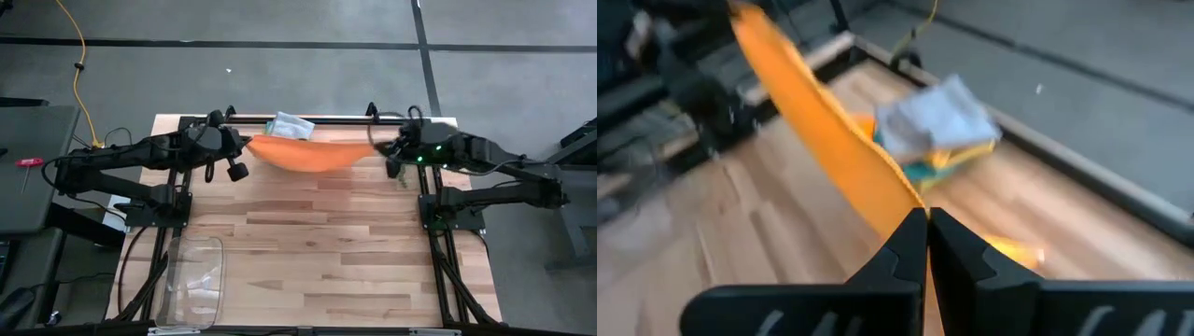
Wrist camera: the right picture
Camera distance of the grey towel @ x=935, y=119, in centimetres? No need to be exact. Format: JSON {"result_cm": 49}
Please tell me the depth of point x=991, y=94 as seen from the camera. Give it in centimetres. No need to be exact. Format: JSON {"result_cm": 187}
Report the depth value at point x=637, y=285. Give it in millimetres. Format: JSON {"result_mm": 489}
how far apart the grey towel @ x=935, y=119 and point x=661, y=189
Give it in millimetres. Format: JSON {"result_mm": 591}
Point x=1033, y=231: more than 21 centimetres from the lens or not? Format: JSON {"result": true}
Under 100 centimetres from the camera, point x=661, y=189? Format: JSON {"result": true}
